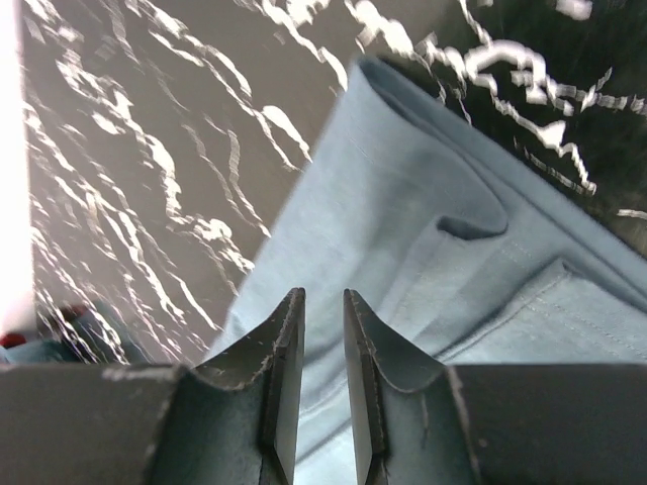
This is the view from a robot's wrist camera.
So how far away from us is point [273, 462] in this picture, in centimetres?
Somewhere near 6.8 cm.
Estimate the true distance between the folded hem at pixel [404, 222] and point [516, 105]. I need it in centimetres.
Somewhere around 6.8 cm.
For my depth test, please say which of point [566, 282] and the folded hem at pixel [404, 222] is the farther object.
The folded hem at pixel [404, 222] is further away.
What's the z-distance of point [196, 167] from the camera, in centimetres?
26.9 cm.
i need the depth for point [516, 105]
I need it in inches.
5.6 in from the camera.
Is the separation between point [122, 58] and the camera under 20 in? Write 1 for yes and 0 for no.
1
